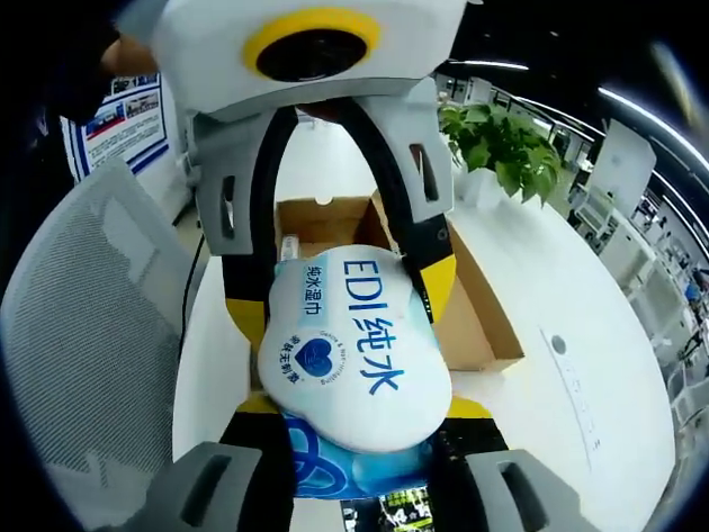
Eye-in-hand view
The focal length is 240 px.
Query: What is the distance between the camera and the open cardboard shoe box located at (x=490, y=321)?
A. 10.4 centimetres B. 48.8 centimetres C. 17.5 centimetres D. 29.2 centimetres
Result: D. 29.2 centimetres
Query: please estimate depth for the surface at (x=463, y=334)
A. 17.4 centimetres B. 28.8 centimetres C. 47.4 centimetres D. 78.1 centimetres
Result: B. 28.8 centimetres
Query: depth check: the surface at (x=495, y=427) vs the surface at (x=218, y=237), which is farther
A. the surface at (x=495, y=427) B. the surface at (x=218, y=237)
Result: B. the surface at (x=218, y=237)
Query: What's the range from the camera to the surface at (x=447, y=294)?
A. 18.6 centimetres B. 11.9 centimetres
Result: B. 11.9 centimetres
Query: The surface at (x=356, y=331) vs the surface at (x=477, y=393), which is nearer the lens?
A. the surface at (x=356, y=331) B. the surface at (x=477, y=393)
Result: A. the surface at (x=356, y=331)
Query: i need the depth for the surface at (x=266, y=185)
A. 9.3 centimetres B. 3.5 centimetres C. 5.7 centimetres
Result: A. 9.3 centimetres
Query: Please compute the straight-line distance between the open cardboard shoe box located at (x=490, y=321) and the surface at (x=356, y=331).
A. 44.9 centimetres B. 71.5 centimetres C. 17.7 centimetres D. 28.2 centimetres
Result: D. 28.2 centimetres
